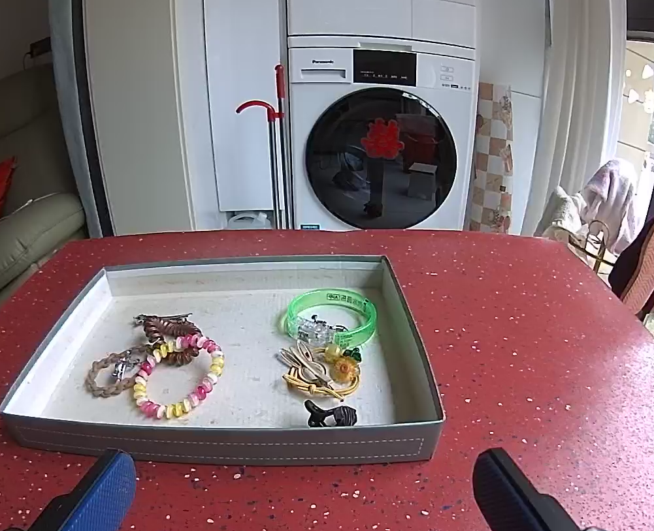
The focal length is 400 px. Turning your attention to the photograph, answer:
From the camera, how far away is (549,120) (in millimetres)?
1077

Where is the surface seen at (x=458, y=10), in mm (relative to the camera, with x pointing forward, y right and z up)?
(1041, 419, 828)

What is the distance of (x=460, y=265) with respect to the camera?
455mm

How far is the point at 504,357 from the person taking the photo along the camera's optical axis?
0.31 metres

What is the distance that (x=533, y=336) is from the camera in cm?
33.3

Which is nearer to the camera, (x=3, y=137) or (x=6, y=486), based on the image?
(x=6, y=486)

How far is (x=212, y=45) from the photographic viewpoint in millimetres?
1133

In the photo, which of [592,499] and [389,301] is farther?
[389,301]

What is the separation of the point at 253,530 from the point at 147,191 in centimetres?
104.3

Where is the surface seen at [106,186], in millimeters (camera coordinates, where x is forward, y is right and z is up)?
(1029, -626, 253)

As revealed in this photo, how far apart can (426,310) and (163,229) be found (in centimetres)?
93.5

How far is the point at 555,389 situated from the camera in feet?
0.89

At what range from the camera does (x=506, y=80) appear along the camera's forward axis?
129.2cm

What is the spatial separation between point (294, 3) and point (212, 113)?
1.499 feet

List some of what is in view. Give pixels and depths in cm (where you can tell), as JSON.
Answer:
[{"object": "braided brown bracelet", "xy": [112, 373]}, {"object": "small black clip", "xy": [338, 413], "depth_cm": 22.3}, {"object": "brown coil hair tie", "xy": [170, 331]}, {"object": "green bangle", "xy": [330, 318]}, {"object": "grey tray", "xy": [223, 445], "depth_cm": 20.1}, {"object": "wicker chair", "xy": [601, 250], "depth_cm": 80.5}]

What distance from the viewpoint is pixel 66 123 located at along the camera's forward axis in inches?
37.05

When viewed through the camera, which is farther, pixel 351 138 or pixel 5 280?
pixel 351 138

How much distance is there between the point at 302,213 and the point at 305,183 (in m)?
0.11
